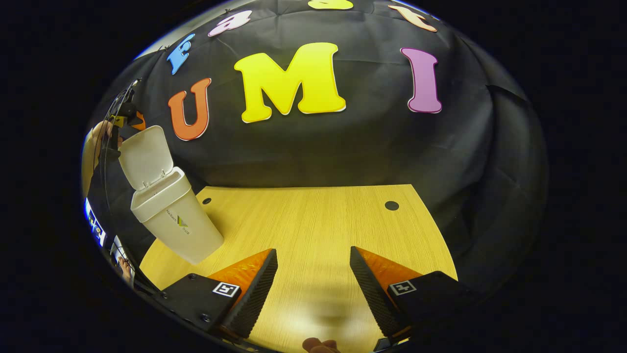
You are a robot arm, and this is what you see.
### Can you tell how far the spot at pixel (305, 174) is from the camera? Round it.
63 centimeters

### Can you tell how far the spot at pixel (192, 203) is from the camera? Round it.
32 centimeters

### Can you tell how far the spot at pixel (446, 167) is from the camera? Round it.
50 centimeters

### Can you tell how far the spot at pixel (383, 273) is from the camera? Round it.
9 centimeters

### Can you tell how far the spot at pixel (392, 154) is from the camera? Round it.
52 centimeters

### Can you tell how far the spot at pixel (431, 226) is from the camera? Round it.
40 centimeters

